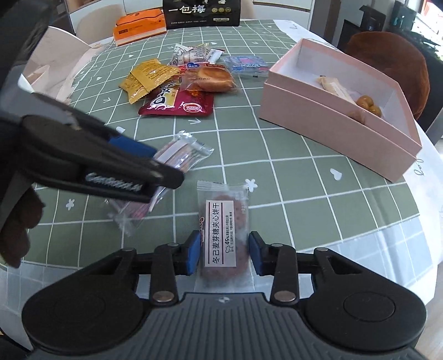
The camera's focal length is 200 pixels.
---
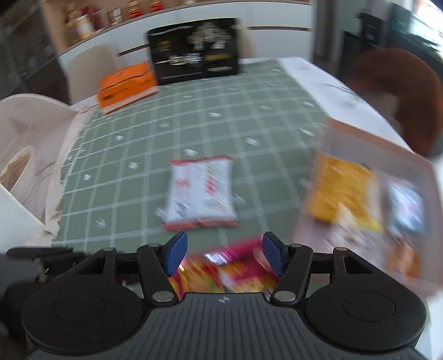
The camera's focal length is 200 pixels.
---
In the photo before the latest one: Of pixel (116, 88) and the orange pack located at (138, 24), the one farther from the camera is the orange pack located at (138, 24).
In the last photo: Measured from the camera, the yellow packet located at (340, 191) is 20.6 cm away.
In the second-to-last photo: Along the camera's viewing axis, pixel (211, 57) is 31.5 cm out.
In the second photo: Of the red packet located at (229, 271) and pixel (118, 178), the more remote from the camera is pixel (118, 178).
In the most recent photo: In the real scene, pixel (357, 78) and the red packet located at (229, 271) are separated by 105.1 cm, point to point.
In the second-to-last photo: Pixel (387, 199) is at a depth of 18.7 cm.
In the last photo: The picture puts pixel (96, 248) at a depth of 23.3 cm.
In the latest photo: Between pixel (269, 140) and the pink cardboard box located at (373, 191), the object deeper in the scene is pixel (269, 140).
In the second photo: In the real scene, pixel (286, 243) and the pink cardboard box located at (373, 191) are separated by 13.7 cm, point to point.
